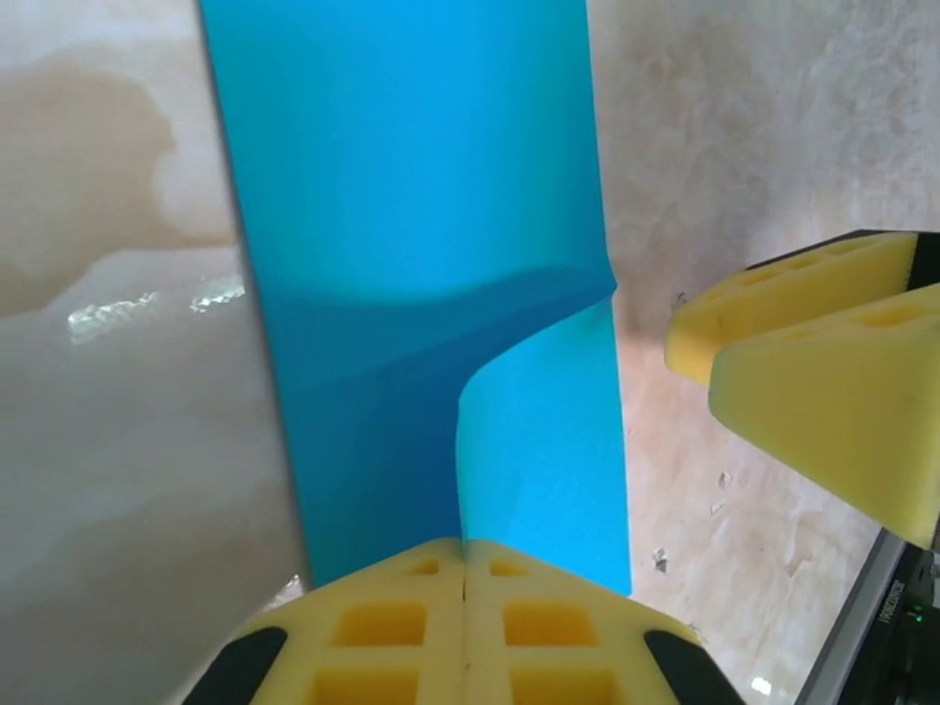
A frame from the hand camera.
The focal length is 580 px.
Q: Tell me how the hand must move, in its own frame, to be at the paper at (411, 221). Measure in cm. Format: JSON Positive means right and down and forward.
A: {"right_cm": -1.0, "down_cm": -4.7, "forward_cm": 4.0}
